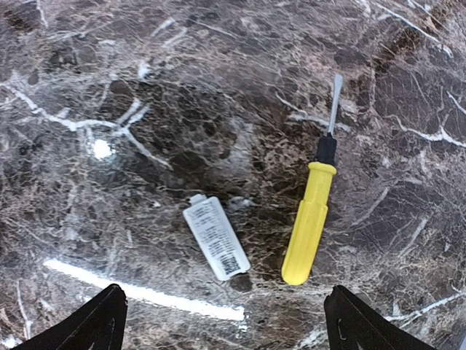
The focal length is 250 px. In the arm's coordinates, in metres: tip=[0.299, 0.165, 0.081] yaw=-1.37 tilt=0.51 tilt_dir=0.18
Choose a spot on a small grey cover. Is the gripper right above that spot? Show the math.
Small grey cover: pixel (217, 238)
Where the gripper would land: (226, 260)
Gap right in the picture ≈ -0.006 m
Gap up in the picture ≈ 0.016 m
Picture right, in the arm's axes = (cos(yaw), sin(yaw)) = (cos(-1.37), sin(-1.37)) = (0.199, -0.980)
Picture up, in the arm's axes = (-sin(yaw), cos(yaw)) = (0.980, 0.199)
Move = gap right × picture right + gap up × picture up = -0.006 × (0.199, -0.980) + 0.016 × (0.980, 0.199) = (0.014, 0.009) m
New position = tip + move = (0.299, 0.165) + (0.014, 0.009) = (0.313, 0.174) m
Distance to move = √(0.014² + 0.009²) = 0.017 m
Lined up (within 0.02 m)? 0.017 < 0.02, so yes
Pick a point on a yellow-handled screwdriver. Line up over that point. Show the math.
Yellow-handled screwdriver: pixel (310, 224)
Where the gripper would land: (226, 260)
Gap right in the picture ≈ 0.053 m
Gap up in the picture ≈ 0.024 m
Picture right, in the arm's axes = (cos(yaw), sin(yaw)) = (cos(-1.37), sin(-1.37)) = (0.199, -0.980)
Picture up, in the arm's axes = (-sin(yaw), cos(yaw)) = (0.980, 0.199)
Move = gap right × picture right + gap up × picture up = 0.053 × (0.199, -0.980) + 0.024 × (0.980, 0.199) = (0.034, -0.047) m
New position = tip + move = (0.299, 0.165) + (0.034, -0.047) = (0.333, 0.118) m
Distance to move = √(0.034² + (-0.047)²) = 0.058 m
Lined up before the move (within 0.02 m)? 0.058 ≥ 0.02, so no
